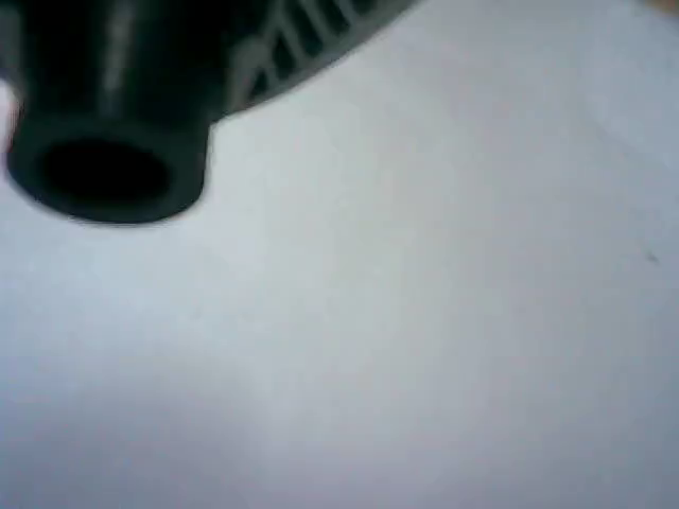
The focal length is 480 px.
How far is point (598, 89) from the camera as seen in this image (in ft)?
0.467

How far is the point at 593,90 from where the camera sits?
0.143m

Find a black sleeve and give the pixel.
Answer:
(107, 139)
